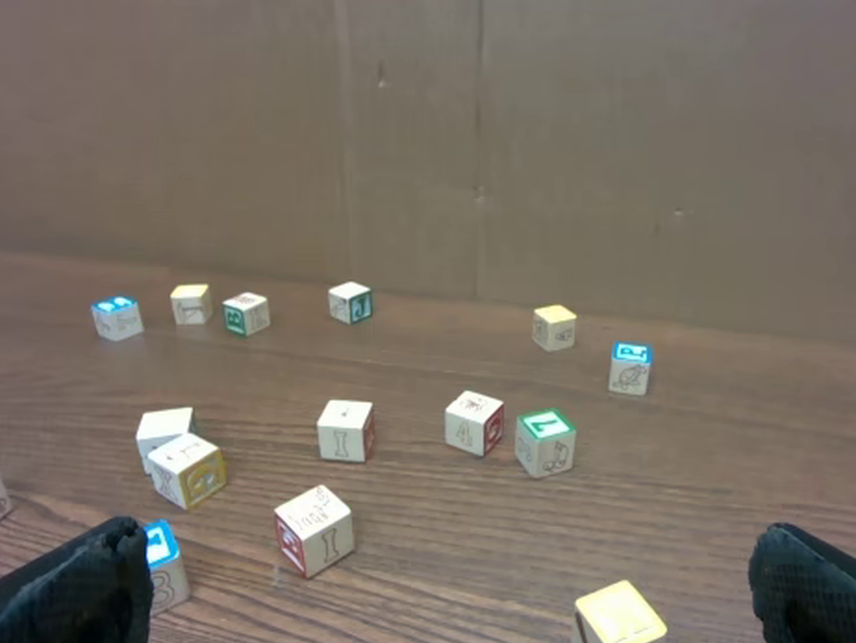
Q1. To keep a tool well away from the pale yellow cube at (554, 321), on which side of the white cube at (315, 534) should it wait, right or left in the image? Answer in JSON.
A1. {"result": "left"}

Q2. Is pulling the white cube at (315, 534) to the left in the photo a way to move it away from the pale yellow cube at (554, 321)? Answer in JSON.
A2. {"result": "yes"}

